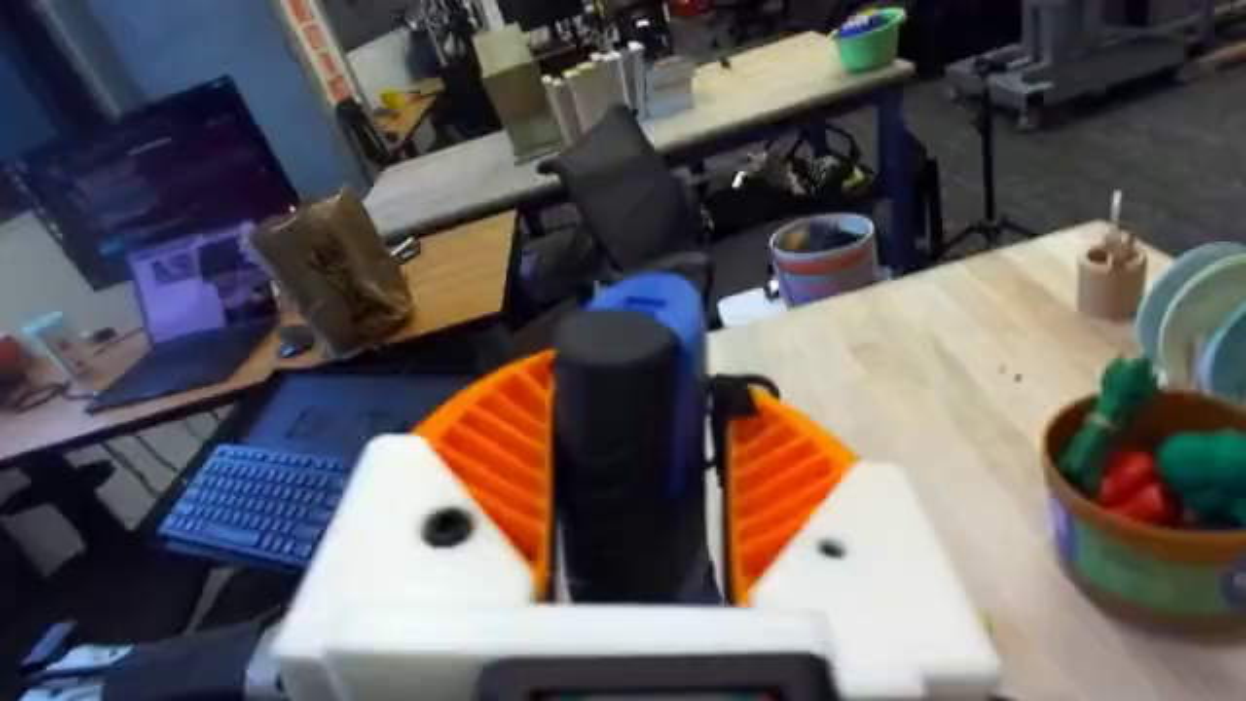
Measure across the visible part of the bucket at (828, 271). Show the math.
True size ≈ 14.5 cm
Edge pixels: (775, 267), (875, 242)
Size in pixels = √((875 − 775)² + (267 − 242)²) = 103 px
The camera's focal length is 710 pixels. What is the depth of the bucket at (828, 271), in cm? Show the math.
Distance from the camera = focal length × true size / size in pixels = 710 × 14.5 / 103 = 100.0 cm
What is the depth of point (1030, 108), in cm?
329.4
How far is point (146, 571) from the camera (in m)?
1.648
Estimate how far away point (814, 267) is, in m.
1.012
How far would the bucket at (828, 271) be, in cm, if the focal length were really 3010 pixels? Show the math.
Distance from the camera = focal length × true size / size in pixels = 3010 × 14.5 / 103 = 423.7 cm
